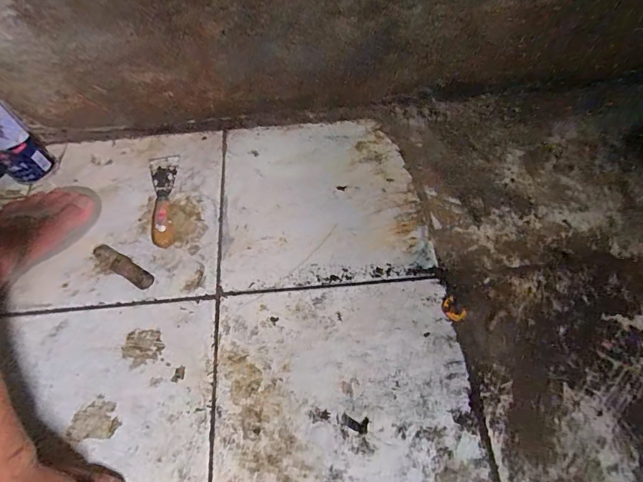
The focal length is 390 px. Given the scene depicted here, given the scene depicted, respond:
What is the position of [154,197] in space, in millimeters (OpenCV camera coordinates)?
(-256, -67, 598)

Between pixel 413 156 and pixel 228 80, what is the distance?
312 millimetres

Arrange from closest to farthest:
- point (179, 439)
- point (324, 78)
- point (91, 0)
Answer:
1. point (179, 439)
2. point (91, 0)
3. point (324, 78)

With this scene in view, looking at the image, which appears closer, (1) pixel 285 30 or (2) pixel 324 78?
(1) pixel 285 30

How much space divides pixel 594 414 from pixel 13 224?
0.76 metres

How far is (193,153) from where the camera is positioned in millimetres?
638

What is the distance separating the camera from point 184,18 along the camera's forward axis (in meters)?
0.52

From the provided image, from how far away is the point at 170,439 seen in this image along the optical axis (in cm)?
43.7

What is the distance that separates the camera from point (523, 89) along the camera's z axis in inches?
25.05

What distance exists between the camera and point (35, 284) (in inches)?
20.84

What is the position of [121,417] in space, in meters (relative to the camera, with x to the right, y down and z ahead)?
(-0.230, 0.203, 0.450)

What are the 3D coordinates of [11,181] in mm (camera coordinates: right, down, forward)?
(-493, -95, 622)

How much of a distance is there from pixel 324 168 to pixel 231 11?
247mm

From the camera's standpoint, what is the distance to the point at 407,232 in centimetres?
55.2

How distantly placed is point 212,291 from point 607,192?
1.883 feet

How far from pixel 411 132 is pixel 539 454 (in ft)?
1.54

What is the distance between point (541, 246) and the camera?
1.739ft

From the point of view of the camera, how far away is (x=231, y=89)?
617mm

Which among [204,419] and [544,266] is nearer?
[204,419]

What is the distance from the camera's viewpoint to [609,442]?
41.9 cm

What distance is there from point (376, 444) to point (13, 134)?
0.65m

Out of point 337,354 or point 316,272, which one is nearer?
point 337,354

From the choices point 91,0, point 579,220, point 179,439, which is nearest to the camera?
point 179,439
